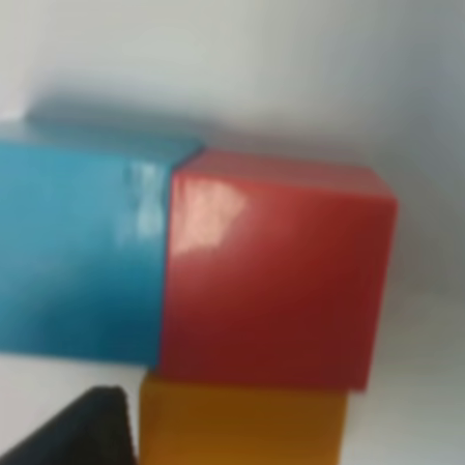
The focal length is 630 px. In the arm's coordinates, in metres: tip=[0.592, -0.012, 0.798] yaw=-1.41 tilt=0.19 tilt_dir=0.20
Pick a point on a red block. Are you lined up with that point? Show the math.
Red block: at (274, 270)
Going straight down, the gripper lands at: (335, 395)
Gap right in the picture ≈ -0.012 m
Gap up in the picture ≈ 0.025 m
Picture right, in the arm's axes = (cos(yaw), sin(yaw)) = (cos(-1.41), sin(-1.41)) = (0.160, -0.987)
Picture up, in the arm's axes = (-sin(yaw), cos(yaw)) = (0.987, 0.160)
Move = gap right * picture right + gap up * picture up = -0.012 * (0.160, -0.987) + 0.025 * (0.987, 0.160) = (0.023, 0.016) m
Goal = tip + move = (0.592, -0.012) + (0.023, 0.016) = (0.615, 0.004) m
Distance to move = sqrt(0.023^2 + 0.016^2) = 0.028 m
Lined up (within 0.02 m)? 0.028 >= 0.02, so no
